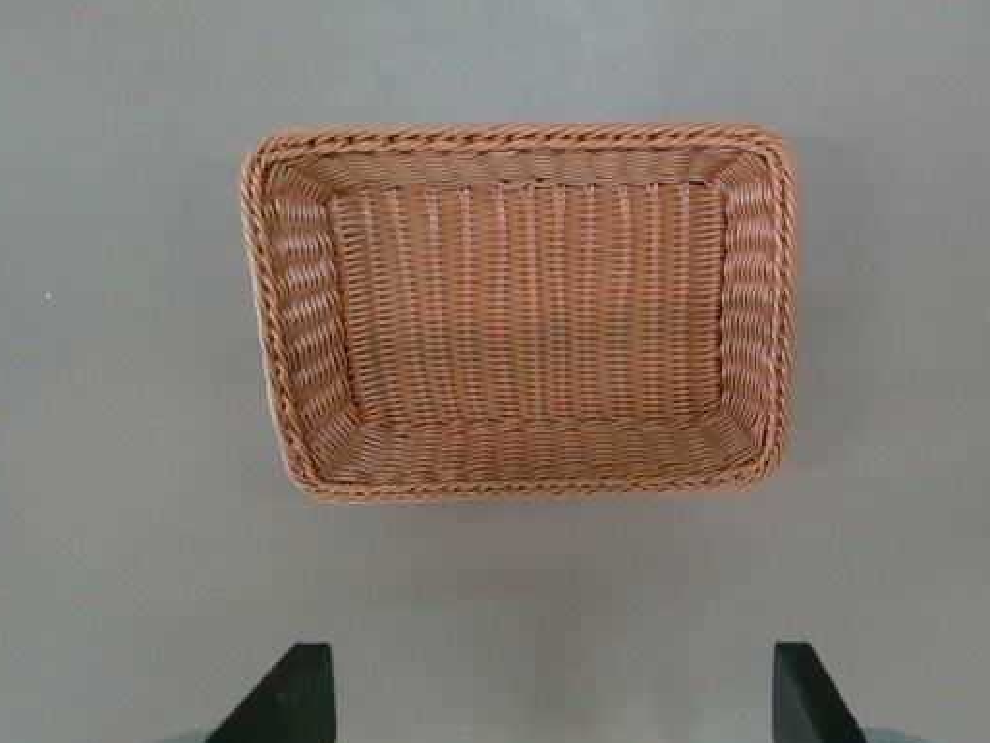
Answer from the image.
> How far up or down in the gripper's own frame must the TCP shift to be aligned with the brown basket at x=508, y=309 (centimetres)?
7.7 centimetres up.
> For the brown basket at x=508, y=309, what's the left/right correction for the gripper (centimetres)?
5.8 centimetres left.
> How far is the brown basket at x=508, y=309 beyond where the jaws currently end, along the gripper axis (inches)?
15.0 inches.
